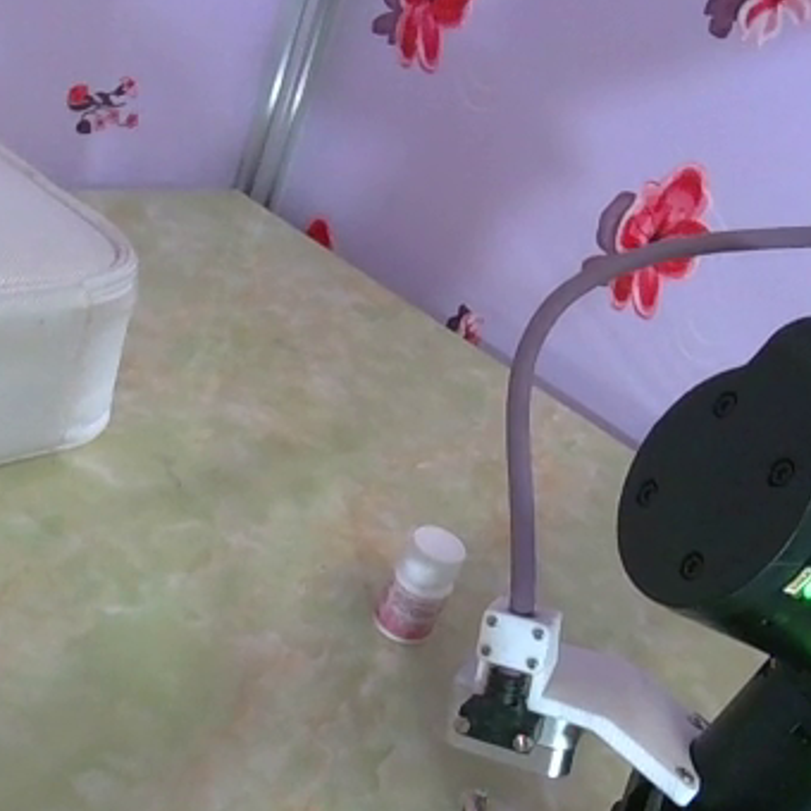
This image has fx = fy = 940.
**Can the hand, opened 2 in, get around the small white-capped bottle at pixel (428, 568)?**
yes

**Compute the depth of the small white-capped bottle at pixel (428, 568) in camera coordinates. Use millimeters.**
The distance between the lens and the small white-capped bottle at pixel (428, 568) is 417 mm.

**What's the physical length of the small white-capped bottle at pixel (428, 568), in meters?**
The longest visible dimension of the small white-capped bottle at pixel (428, 568) is 0.056 m.

